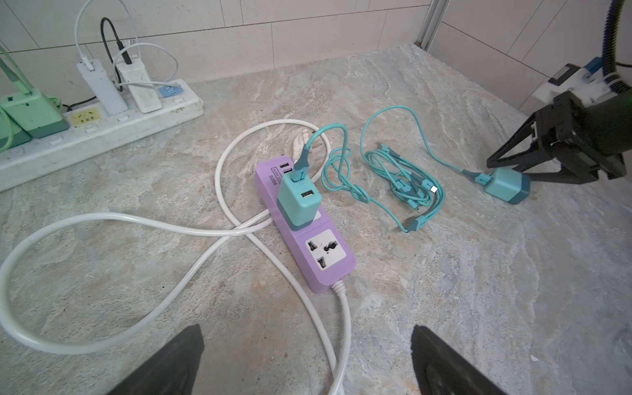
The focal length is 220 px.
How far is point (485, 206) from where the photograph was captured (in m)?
0.323

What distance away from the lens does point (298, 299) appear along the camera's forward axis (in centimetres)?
23.9

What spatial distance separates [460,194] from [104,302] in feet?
1.527

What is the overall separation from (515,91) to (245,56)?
0.628 m

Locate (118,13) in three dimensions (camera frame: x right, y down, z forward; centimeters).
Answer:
(-30.9, -30.5, 36.7)

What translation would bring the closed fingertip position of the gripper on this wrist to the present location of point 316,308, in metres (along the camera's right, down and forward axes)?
(0.012, 0.047, 0.140)

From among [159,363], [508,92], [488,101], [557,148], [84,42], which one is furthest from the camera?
[508,92]

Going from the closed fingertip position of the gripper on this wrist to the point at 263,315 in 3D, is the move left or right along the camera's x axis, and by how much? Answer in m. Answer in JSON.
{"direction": "left", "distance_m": 0.042}

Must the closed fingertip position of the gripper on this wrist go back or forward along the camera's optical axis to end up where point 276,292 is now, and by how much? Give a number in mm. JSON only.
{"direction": "forward", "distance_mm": 146}

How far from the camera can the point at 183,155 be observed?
0.342m

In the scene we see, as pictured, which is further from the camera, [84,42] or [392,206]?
[84,42]

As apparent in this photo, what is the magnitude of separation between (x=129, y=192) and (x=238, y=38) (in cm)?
36.8

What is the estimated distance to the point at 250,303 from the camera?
0.764 feet

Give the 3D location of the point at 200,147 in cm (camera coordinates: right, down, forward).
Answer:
(-16.8, -9.3, 35.3)

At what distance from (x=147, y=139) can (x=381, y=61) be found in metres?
0.546

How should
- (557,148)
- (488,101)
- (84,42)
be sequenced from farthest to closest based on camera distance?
(488,101), (84,42), (557,148)

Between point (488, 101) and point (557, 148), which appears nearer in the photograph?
point (557, 148)

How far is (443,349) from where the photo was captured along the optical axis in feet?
0.241

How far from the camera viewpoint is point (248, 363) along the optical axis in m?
0.206

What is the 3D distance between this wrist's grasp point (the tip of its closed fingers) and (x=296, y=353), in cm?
14.1

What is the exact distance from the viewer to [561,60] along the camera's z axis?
442 mm

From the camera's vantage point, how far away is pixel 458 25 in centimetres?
57.8

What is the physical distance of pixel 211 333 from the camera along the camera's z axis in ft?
0.711

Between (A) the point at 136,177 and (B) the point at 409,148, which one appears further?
(B) the point at 409,148

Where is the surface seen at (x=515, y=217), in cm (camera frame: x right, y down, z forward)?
(30.1, 0.9, 31.5)

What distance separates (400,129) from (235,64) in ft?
1.251

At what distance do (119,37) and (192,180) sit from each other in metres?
0.300
